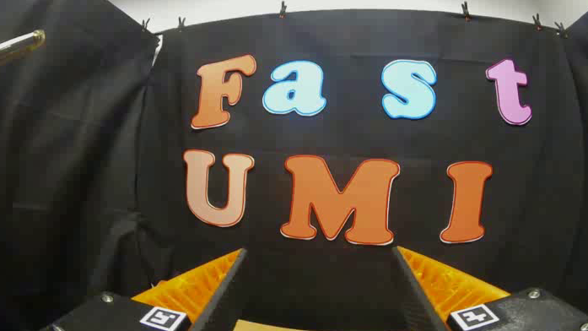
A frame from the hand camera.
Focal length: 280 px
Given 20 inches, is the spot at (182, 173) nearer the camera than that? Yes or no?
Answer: No
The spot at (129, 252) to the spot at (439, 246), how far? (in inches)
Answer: It comes to 45.9 inches.
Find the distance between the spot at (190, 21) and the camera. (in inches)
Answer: It's about 44.7 inches away.
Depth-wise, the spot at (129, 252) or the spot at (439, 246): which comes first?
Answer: The spot at (439, 246) is closer to the camera.
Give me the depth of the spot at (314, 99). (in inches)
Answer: 33.2 inches from the camera.
